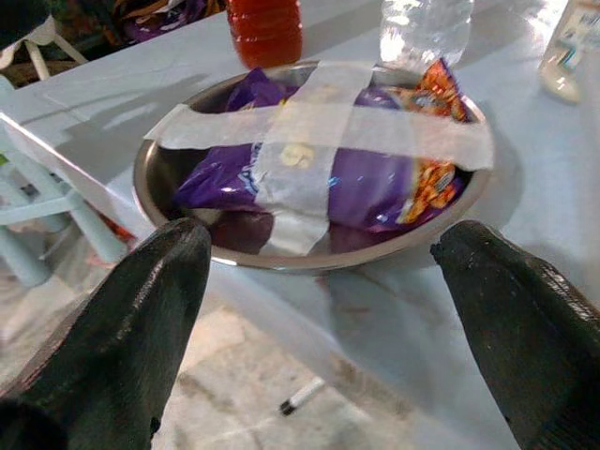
Input: Verify: the purple snack bag @ (374, 188) has smaller depth from the camera than the spot at (240, 435). (Y/N)
(Use "missing" if it's out of view.)
Output: Y
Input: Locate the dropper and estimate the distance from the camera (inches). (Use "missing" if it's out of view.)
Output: missing
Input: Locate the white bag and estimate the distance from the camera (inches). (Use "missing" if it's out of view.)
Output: missing
Input: Locate a steel bowl with one point. (Use "missing" if it's out of view.)
Output: (179, 169)
